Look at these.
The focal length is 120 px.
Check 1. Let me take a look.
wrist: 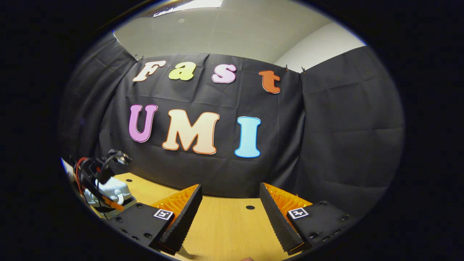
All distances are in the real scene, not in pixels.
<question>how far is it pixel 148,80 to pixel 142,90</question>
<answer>The segment joining pixel 148,80 and pixel 142,90 has a length of 12.0 centimeters.</answer>
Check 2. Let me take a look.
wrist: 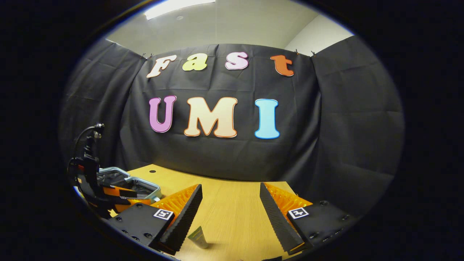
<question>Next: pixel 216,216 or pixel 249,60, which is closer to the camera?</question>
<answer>The nearer to the camera, of pixel 216,216 and pixel 249,60, is pixel 216,216.</answer>
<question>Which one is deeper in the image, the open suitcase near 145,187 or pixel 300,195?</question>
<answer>Between the open suitcase near 145,187 and pixel 300,195, the one that lies farther from the camera is pixel 300,195.</answer>
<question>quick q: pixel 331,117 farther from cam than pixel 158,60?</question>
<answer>nope</answer>
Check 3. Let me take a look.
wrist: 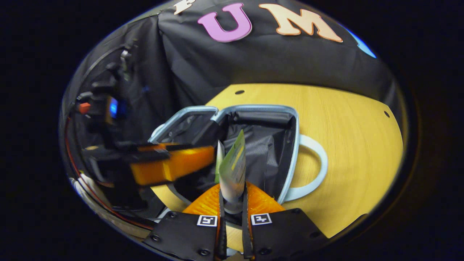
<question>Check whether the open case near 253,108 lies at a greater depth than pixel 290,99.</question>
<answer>nope</answer>
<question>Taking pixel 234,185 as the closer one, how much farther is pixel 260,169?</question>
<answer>The difference in camera distance, pixel 260,169 minus pixel 234,185, is 17.2 centimeters.</answer>
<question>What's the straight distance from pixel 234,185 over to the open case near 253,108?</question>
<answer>The real-world distance between pixel 234,185 and the open case near 253,108 is approximately 28.8 centimeters.</answer>
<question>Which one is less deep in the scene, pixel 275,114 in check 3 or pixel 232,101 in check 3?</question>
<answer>Between pixel 275,114 in check 3 and pixel 232,101 in check 3, the one that comes first in depth is pixel 275,114 in check 3.</answer>
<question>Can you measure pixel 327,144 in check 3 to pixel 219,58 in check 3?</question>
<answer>Straight-line distance, pixel 327,144 in check 3 to pixel 219,58 in check 3: 69.2 centimeters.</answer>
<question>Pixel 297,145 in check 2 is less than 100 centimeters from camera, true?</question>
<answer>yep</answer>
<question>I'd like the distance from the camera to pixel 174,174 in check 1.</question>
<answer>By my estimate, pixel 174,174 in check 1 is 66.4 centimeters from the camera.</answer>
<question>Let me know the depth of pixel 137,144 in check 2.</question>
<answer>Pixel 137,144 in check 2 is at a depth of 79.0 centimeters.</answer>
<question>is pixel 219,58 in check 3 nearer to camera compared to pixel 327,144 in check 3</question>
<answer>nope</answer>
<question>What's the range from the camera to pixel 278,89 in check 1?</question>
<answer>Along the camera's viewing axis, pixel 278,89 in check 1 is 86.7 centimeters out.</answer>
